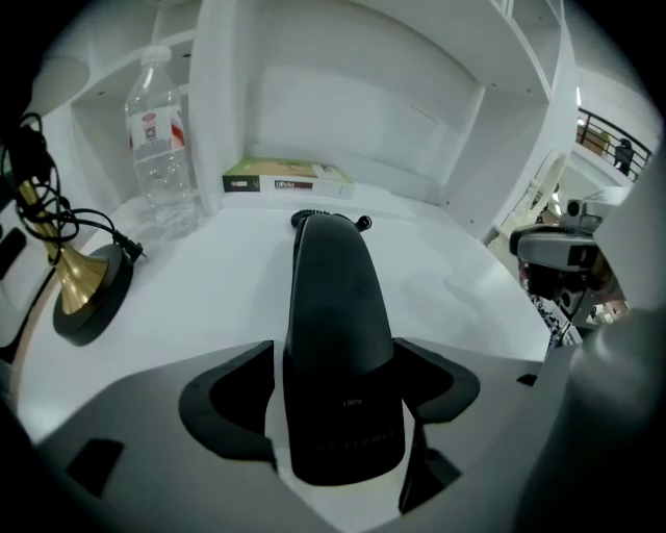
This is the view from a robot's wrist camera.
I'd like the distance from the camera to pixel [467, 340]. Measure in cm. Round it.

approx. 14 centimetres

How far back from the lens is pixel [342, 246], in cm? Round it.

approx. 13 centimetres

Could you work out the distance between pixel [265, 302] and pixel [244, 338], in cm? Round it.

approx. 4 centimetres

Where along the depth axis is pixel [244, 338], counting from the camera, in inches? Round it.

approx. 4 inches

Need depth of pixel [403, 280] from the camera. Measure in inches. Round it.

approx. 7 inches

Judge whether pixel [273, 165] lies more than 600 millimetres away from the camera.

no

